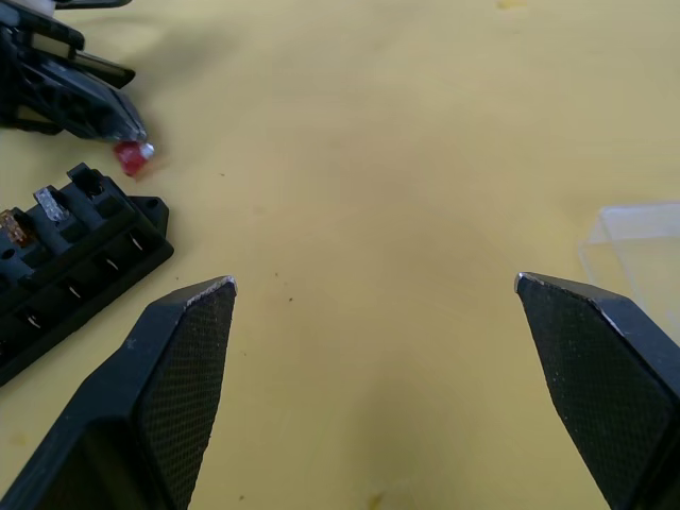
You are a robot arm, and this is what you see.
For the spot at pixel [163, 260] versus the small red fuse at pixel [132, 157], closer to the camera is the spot at pixel [163, 260].
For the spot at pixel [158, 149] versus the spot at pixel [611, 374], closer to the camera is the spot at pixel [611, 374].
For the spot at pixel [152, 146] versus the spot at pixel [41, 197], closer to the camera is the spot at pixel [41, 197].
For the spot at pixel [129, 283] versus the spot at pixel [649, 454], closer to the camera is the spot at pixel [649, 454].
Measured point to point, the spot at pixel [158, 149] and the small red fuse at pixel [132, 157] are 0.7 in apart.
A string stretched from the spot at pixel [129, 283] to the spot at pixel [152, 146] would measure 3.2 in.
